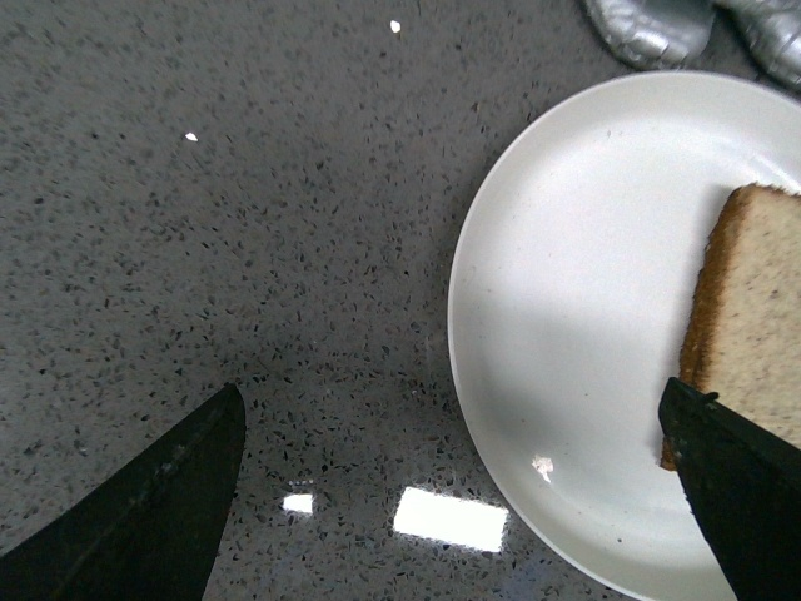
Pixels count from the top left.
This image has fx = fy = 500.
The bread at [757, 333] - right of the hand or not? Answer: yes
How far forward of the tool tip is the bread at [757, 333], along the tool axis? Answer in a sentence. Answer: The approach-axis offset between the TCP and the bread at [757, 333] is 2.5 in.
